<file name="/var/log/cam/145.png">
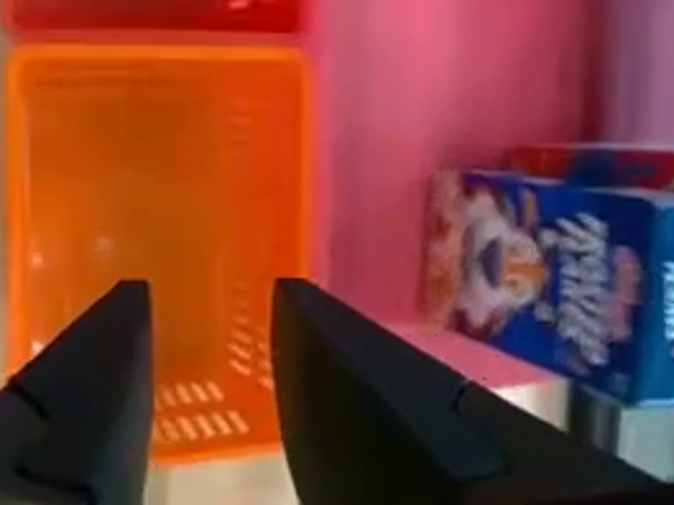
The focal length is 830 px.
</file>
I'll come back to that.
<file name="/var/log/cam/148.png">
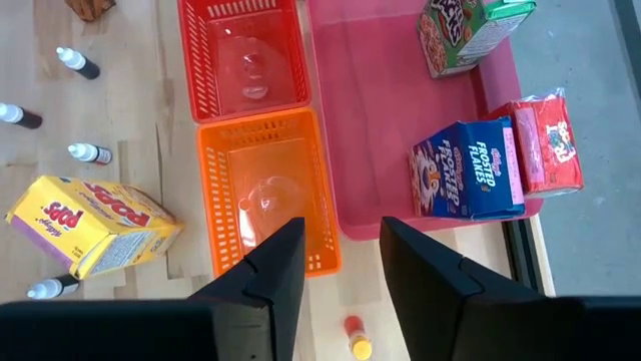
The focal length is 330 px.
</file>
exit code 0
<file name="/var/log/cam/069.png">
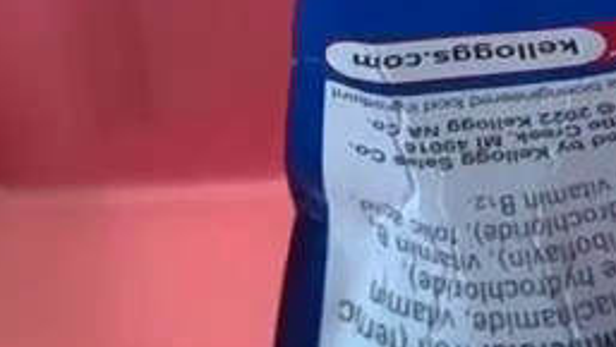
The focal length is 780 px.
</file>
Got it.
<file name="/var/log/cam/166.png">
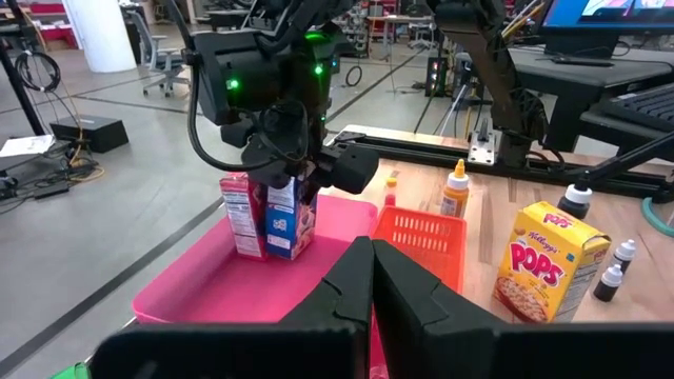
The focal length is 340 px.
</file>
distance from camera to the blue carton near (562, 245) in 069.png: 0.060 m.
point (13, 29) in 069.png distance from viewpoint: 0.177 m.
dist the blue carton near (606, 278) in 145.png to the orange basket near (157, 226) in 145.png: 0.172 m.
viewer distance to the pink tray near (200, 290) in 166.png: 0.410 m.
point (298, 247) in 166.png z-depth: 0.458 m.
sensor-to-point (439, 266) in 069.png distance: 0.060 m.
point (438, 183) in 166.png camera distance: 0.656 m.
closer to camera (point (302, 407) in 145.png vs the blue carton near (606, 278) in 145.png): Point (302, 407) in 145.png.
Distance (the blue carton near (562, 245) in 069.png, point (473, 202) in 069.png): 0.008 m.
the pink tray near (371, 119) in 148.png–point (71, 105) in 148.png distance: 0.334 m.
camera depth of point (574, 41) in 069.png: 0.077 m.
